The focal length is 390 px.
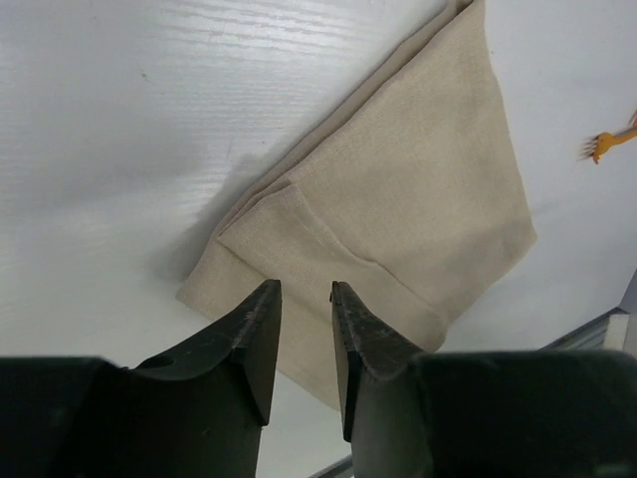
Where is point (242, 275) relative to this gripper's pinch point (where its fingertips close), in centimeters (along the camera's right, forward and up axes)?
(-3.9, 7.3, -0.1)

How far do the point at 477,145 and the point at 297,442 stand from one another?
0.917 ft

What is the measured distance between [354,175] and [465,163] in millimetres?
109

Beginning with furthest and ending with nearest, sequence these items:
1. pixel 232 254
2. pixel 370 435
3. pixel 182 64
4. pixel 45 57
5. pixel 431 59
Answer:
pixel 431 59 → pixel 232 254 → pixel 182 64 → pixel 45 57 → pixel 370 435

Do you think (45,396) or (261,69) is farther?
(261,69)

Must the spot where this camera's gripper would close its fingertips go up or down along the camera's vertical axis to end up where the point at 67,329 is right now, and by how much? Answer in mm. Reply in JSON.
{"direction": "down", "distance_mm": 25}

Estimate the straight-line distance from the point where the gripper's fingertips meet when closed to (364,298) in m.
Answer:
0.145

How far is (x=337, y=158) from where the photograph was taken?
0.726 ft

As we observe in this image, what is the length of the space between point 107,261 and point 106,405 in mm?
170

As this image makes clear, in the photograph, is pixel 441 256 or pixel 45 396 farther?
pixel 441 256

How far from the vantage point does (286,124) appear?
205 millimetres

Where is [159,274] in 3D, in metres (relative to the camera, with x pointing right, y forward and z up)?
(-0.084, 0.202, -0.015)

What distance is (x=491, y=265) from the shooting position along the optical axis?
1.225ft

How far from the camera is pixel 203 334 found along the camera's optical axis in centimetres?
9.3

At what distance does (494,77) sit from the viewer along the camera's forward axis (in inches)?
10.71

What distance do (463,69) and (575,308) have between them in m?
0.453

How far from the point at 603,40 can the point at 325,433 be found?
1.350 feet

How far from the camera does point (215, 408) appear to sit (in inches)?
2.40

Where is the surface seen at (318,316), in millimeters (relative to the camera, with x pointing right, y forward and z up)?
(-2, 268, -49)

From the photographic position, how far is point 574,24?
0.296m

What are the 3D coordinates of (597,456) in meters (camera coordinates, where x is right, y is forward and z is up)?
(0.021, 0.029, -0.016)

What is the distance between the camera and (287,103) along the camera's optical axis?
20.0 cm

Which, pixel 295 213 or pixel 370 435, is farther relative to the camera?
pixel 295 213

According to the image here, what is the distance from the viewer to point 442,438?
0.031 meters

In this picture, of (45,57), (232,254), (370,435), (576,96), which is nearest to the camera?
(370,435)

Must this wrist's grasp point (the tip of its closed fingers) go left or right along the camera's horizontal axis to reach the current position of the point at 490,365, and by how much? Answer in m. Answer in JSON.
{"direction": "right", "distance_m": 0.021}

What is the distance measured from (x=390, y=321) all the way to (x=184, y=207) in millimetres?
191
